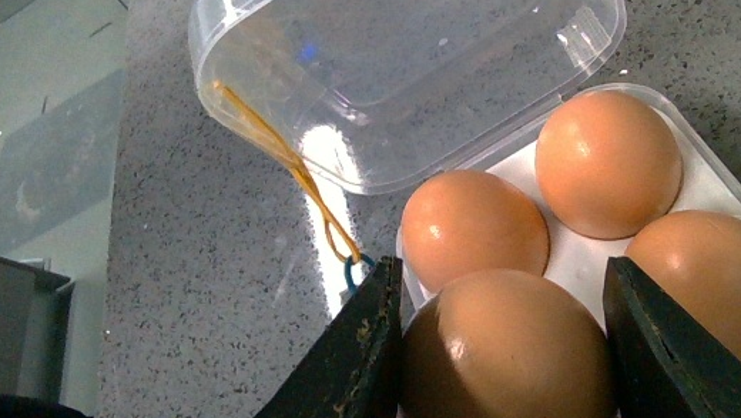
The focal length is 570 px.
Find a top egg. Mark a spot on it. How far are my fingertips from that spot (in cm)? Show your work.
Where the fingertips would meet: pixel (490, 277), depth ~ 10.0 cm
Top egg: pixel (607, 153), depth ~ 14.8 cm
Forward = object depth - fingertip depth = 14.8 - 10.0 = 4.8 cm
Right of the fingertips ~ 3.4 cm
Down from the fingertips ~ -2.2 cm
Distance = sqrt(forward**2 + right**2 + down**2) = sqrt(4.8**2 + 3.4**2 + (-2.2)**2) = 6.3 cm
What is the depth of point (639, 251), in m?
0.14
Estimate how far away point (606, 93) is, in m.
0.16
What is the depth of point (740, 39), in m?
0.21
